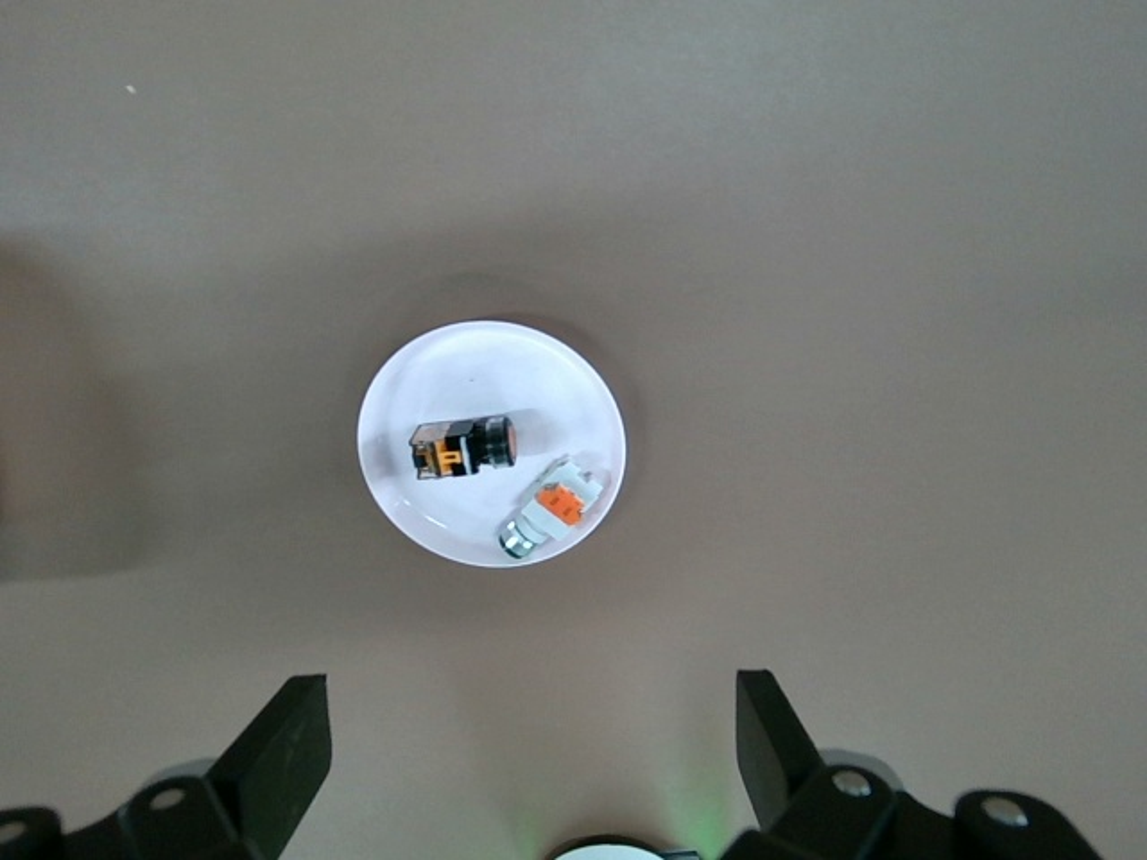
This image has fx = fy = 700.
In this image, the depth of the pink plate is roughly 0.498 m.
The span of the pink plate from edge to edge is 0.185 m.
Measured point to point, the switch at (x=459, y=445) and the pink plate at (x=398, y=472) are 0.069 m apart.
